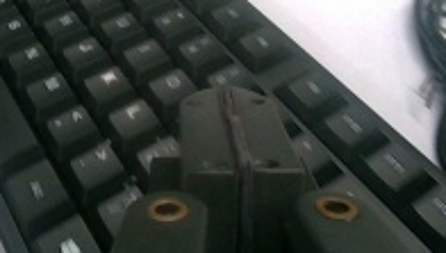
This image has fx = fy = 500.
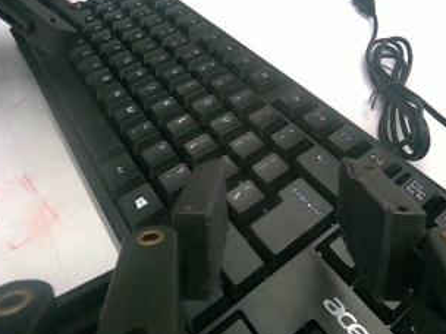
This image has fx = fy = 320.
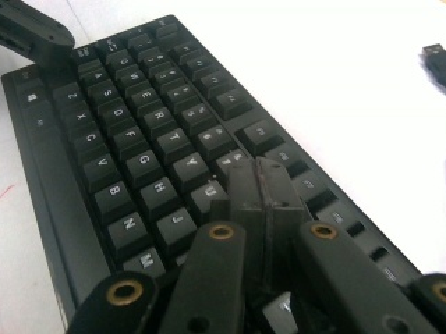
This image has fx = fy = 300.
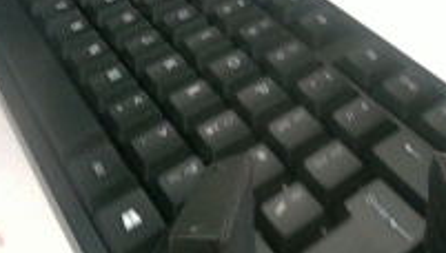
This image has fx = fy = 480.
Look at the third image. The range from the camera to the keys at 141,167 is 147 millimetres.
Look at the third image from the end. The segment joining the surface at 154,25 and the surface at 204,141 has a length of 130 millimetres.
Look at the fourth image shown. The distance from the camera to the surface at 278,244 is 130 millimetres.
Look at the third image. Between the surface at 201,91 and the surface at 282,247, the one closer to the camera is the surface at 282,247.
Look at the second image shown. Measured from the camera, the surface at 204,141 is 164 millimetres away.
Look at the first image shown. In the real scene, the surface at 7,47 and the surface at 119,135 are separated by 64 millimetres, point to point.
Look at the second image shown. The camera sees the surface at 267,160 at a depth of 151 millimetres.
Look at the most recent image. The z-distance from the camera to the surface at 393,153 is 139 millimetres.
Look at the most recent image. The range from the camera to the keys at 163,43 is 195 millimetres.
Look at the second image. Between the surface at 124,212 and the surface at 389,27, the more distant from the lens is the surface at 389,27.
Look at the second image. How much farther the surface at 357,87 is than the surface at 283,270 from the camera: 90 millimetres.
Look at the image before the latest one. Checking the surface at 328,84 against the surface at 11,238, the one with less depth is the surface at 11,238.
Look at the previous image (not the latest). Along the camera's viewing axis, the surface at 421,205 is 157 millimetres out.
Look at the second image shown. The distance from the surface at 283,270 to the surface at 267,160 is 52 millimetres.
